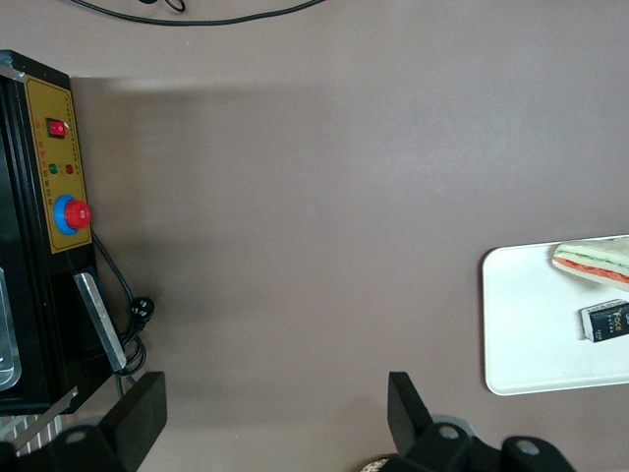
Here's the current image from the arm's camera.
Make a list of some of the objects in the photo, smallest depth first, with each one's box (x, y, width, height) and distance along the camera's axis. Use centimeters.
- sandwich: [552, 237, 77, 54]; 52.9 cm
- black power plug: [131, 296, 24, 35]; 56.5 cm
- small black box: [581, 300, 48, 42]; 59.4 cm
- white tray: [483, 243, 146, 152]; 61.8 cm

